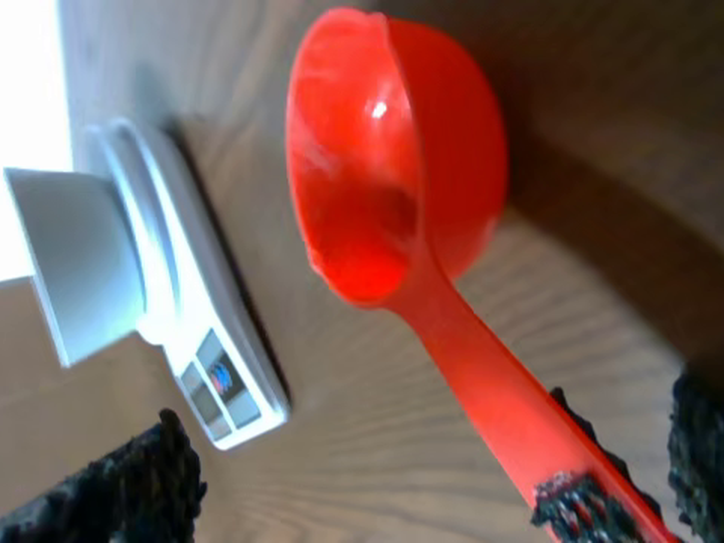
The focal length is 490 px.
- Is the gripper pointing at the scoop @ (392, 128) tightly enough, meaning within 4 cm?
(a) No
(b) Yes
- a
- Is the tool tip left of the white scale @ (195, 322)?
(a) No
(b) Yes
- a
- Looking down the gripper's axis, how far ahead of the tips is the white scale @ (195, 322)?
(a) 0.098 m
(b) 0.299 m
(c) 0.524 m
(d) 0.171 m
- d
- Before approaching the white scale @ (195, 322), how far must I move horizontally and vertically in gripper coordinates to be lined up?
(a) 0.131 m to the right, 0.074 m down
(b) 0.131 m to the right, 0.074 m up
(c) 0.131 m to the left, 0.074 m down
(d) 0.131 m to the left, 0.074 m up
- c
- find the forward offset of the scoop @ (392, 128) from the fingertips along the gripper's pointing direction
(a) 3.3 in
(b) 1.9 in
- b
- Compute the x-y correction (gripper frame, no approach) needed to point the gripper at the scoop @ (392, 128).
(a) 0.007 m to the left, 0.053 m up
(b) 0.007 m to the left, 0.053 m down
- a
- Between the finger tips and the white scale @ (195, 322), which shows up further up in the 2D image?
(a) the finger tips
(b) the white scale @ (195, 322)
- b
